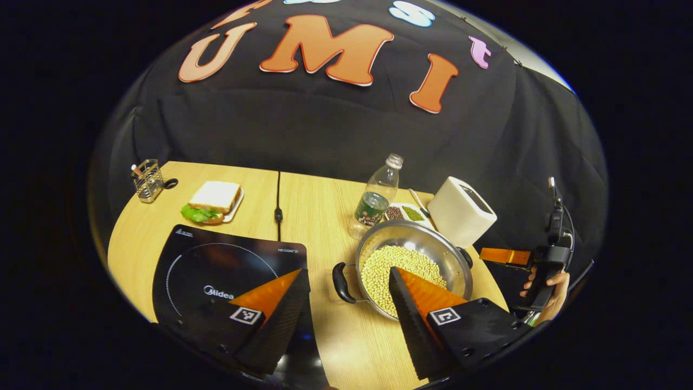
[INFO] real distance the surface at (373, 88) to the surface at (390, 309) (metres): 0.62
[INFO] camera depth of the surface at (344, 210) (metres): 0.48
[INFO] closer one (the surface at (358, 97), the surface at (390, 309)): surface at (390, 309)
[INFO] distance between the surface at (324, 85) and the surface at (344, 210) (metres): 0.43
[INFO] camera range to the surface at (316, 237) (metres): 0.37
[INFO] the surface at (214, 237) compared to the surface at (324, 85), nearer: surface at (214, 237)
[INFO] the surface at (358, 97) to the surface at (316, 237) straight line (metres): 0.47
